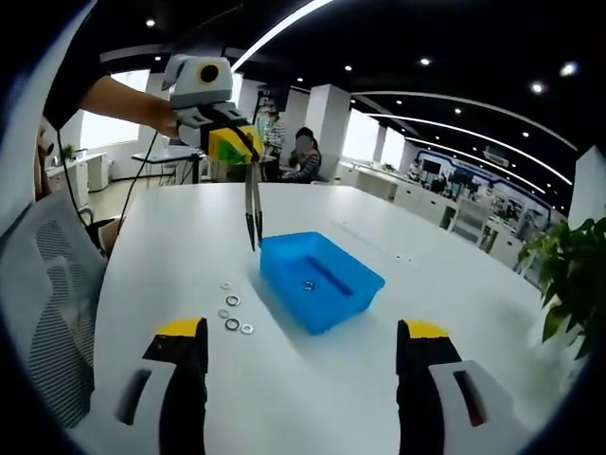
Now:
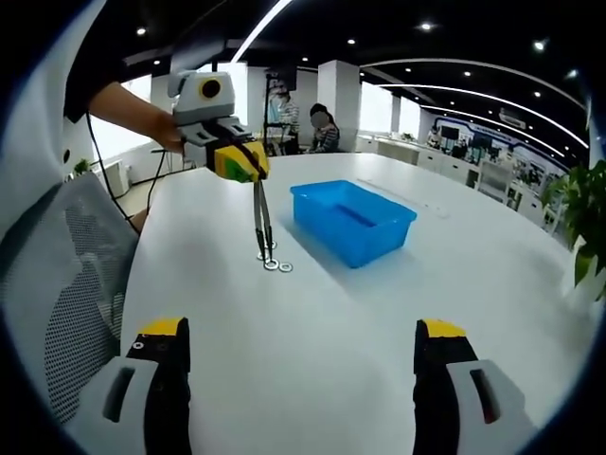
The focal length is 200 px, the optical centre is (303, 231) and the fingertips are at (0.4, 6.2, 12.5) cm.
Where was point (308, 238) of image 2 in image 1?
[271, 296]
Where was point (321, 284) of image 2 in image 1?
[279, 352]
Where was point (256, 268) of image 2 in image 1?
[217, 325]
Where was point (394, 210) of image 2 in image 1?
[363, 276]
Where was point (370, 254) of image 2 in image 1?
[332, 320]
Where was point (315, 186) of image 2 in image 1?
[286, 237]
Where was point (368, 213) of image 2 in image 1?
[337, 271]
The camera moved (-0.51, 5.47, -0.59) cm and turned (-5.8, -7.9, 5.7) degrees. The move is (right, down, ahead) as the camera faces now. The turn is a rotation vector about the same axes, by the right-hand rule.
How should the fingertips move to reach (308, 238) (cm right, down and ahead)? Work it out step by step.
In image 1: (271, 296)
Lens distortion: too large to triangulate
Estimated depth ≈ 28.6 cm
Right of the camera = (x − centre x) × depth / focal length = (308 − 303) × 28.6 / 200 = 0.7 cm
Down from the camera = (y − centre y) × depth / focal length = (238 − 231) × 28.6 / 200 = 1.0 cm
Offset = (right, down, depth) − fingertips = (0.7, 1.0, 28.6) − (0.4, 6.2, 12.5) = (0.3, -5.2, 16.1) cm
Would the fingertips close on that exact spot? no
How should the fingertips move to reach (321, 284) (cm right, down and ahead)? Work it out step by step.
In image 1: (279, 352)
Lens distortion: too large to triangulate
Estimated depth ≈ 20.7 cm
Right of the camera ≈ 1.9 cm
Down from the camera ≈ 5.7 cm
Offset = (right, down, depth) − fingertips = (1.9, 5.7, 20.7) − (0.4, 6.2, 12.5) = (1.5, -0.5, 8.2) cm
Would the fingertips close on that exact spot? no
